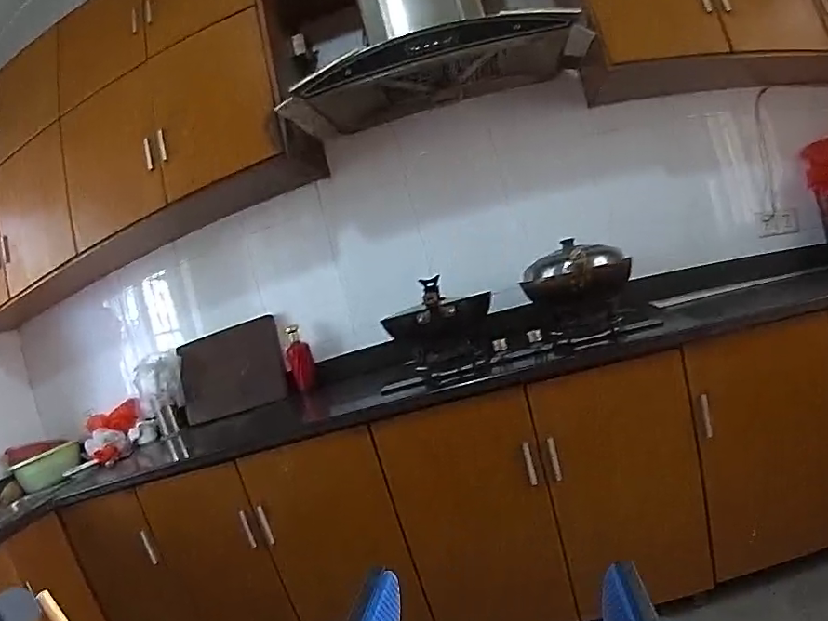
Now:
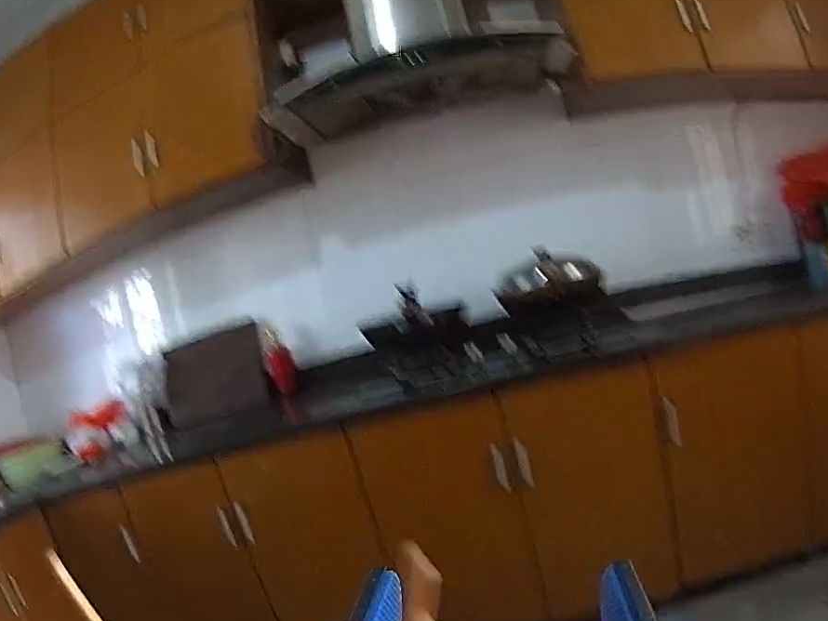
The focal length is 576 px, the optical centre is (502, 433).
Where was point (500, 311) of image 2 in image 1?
[525, 302]
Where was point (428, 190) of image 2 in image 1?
[447, 180]
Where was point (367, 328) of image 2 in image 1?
[388, 321]
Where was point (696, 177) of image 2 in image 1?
[717, 163]
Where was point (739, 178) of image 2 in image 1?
[762, 164]
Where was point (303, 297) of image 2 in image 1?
[322, 292]
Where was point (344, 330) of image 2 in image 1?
[365, 324]
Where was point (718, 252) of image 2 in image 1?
[745, 239]
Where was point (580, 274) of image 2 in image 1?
[607, 262]
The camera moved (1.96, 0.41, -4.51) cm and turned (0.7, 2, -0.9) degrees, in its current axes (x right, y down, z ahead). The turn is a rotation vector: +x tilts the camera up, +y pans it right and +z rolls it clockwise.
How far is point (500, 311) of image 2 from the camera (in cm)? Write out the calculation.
Same point in image 1: (525, 302)
Lens distortion: small
Corrected for the turn = (525, 302) rotated by (-0.7, -2, 0.9) degrees = (507, 310)
Parallax in x = 507 - 500 = 7 px, too small to triangulate
Depth by eye ≈ 188.1 cm
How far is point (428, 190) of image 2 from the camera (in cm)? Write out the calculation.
Same point in image 1: (447, 180)
Lens distortion: too large to triangulate
Depth by eye ≈ 178.7 cm
